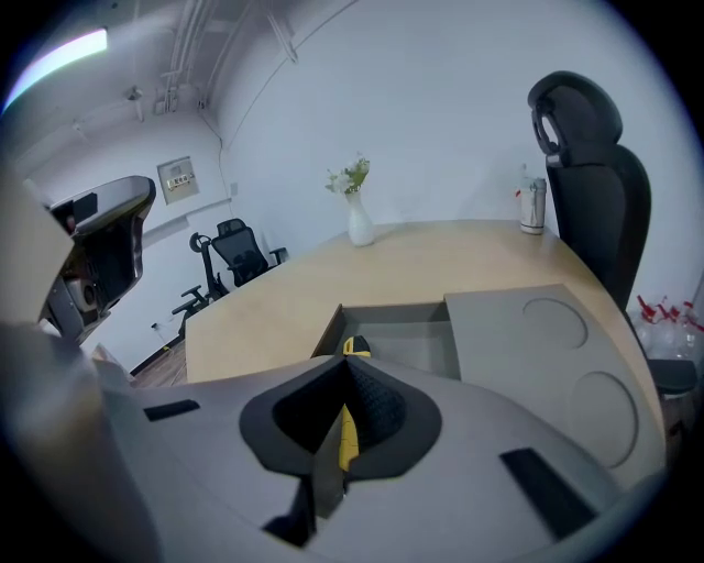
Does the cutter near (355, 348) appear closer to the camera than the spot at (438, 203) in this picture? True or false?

true

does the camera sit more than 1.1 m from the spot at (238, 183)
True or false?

true

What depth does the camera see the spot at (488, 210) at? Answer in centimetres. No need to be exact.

~56 cm

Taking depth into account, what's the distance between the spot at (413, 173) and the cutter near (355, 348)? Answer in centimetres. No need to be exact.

~83 cm

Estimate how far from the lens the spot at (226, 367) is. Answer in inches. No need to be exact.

~9 in

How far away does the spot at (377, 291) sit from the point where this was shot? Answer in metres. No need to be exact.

~0.33 m

